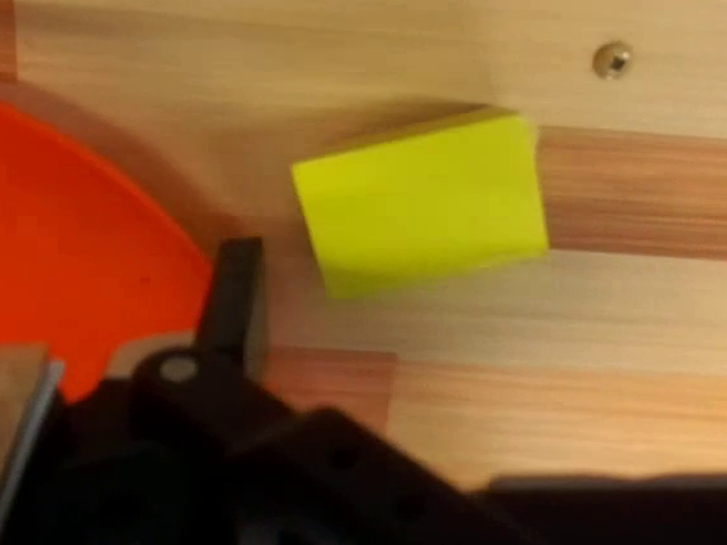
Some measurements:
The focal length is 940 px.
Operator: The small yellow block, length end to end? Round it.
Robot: around 5 centimetres
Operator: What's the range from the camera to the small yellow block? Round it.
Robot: Maybe 18 centimetres.
